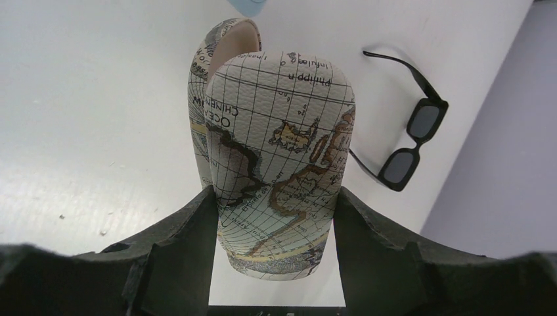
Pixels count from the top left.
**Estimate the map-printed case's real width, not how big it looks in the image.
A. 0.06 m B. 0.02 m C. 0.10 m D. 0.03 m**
A. 0.06 m

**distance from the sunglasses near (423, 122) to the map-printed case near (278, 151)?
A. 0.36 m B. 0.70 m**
A. 0.36 m

